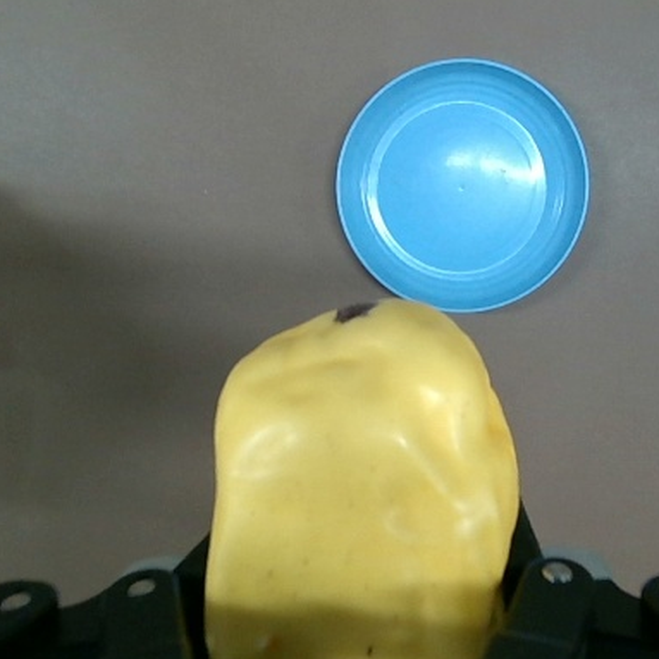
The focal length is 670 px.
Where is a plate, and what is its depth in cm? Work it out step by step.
Pixel: (463, 162)
Endpoints: (373, 275), (552, 96)
Size in the image = √((552 − 373)² + (275 − 96)²) = 253 px
True size ≈ 19.9 cm
Depth = focal length × true size ÷ size in the image = 670 × 19.9 ÷ 253 = 52.7 cm
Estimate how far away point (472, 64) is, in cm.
51.9
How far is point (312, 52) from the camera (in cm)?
53.9
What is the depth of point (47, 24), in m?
0.545
